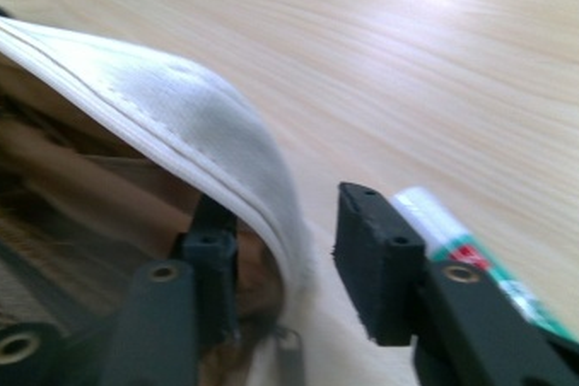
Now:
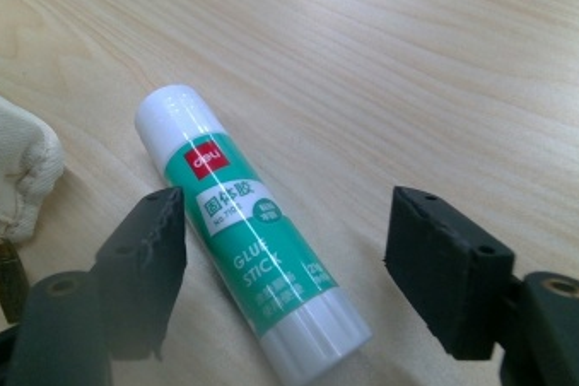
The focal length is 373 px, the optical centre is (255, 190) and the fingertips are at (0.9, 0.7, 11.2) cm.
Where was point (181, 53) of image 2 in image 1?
[375, 144]
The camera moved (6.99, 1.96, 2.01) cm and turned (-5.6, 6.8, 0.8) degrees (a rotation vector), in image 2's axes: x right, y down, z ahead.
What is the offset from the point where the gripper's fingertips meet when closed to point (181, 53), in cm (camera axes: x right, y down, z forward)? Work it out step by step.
Match in image 1: (375, 144)
Lens distortion: small
With the camera's turn undone = (375, 144) rotated by (5.6, -6.8, -0.8) degrees = (328, 107)
Disparity in x = 328 − 181 = 147 px
Pixels from centre = 328 − 255 = 73 px
Depth = (focal length × move right − pixels from centre × move ahead) / disparity = (373 × 6.99 − 73 × 2.01) / 147 = (2607.27 − 146.73) / 147 = 2460.54 / 147 = 16.7 cm
Right of the camera = (x − centre x) × depth / focal length = (181 − 255) × 16.7 / 373 = -3.3 cm
Down from the camera = (y − centre y) × depth / focal length = (53 − 190) × 16.7 / 373 = -6.1 cm
From the fingertips = (right, down, depth) − fingertips = (-3.3, -6.1, 16.7) − (0.9, 0.7, 11.2) = (-4.2, -6.8, 5.5) cm
Would closing now pinch that exact spot? no
